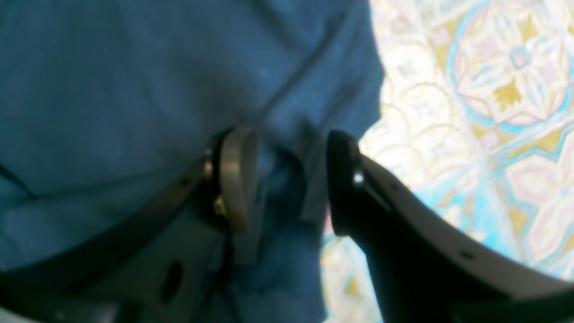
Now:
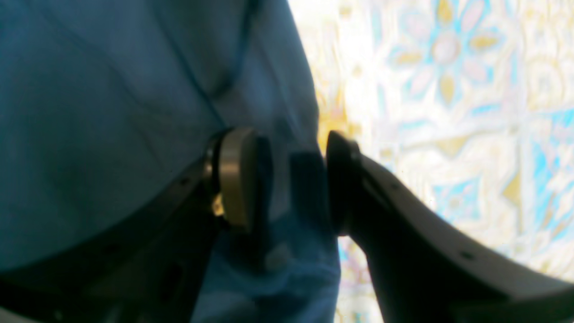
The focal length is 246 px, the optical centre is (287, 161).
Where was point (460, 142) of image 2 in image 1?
out of view
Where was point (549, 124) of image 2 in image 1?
out of view
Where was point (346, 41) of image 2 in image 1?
out of view
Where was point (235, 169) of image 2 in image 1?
moved
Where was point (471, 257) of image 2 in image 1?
on the gripper
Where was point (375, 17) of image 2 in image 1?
out of view
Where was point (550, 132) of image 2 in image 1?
out of view
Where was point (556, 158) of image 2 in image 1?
out of view
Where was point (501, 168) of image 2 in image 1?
out of view
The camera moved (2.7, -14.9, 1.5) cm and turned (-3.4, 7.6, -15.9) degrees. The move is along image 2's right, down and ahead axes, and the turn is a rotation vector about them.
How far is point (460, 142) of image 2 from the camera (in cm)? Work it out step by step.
Same point in image 1: out of view, so can't triangulate
Estimated depth ≈ 14.3 cm
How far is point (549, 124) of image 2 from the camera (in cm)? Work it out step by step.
Same point in image 1: out of view, so can't triangulate
Estimated depth ≈ 14.3 cm
